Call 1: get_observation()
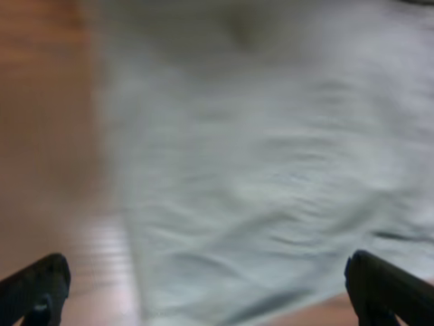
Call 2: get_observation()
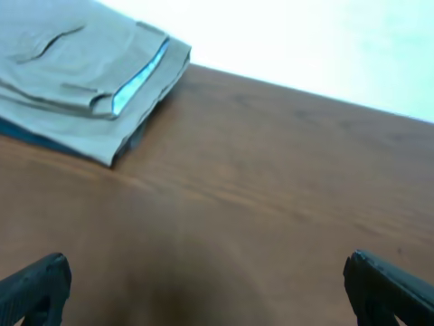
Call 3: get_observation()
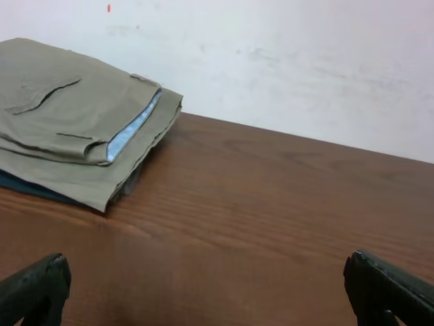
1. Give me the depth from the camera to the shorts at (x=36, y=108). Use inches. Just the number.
13.8
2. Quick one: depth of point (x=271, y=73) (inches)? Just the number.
22.0
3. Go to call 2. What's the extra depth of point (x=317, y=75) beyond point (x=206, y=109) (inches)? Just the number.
4.4
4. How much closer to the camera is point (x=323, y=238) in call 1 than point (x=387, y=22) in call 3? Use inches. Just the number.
9.4
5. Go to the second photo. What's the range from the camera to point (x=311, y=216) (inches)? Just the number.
13.7
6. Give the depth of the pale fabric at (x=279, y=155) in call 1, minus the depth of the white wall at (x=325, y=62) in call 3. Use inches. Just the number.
-12.0
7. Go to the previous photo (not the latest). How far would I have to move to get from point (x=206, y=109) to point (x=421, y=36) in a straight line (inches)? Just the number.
15.9
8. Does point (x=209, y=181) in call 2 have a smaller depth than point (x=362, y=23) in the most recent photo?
Yes
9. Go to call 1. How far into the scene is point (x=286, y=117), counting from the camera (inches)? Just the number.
9.3
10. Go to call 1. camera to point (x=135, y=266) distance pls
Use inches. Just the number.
9.6
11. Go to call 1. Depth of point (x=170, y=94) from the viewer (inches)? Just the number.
8.5
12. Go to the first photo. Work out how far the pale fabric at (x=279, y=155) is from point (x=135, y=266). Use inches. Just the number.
6.0
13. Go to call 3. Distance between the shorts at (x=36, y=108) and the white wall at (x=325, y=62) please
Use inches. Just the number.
18.9
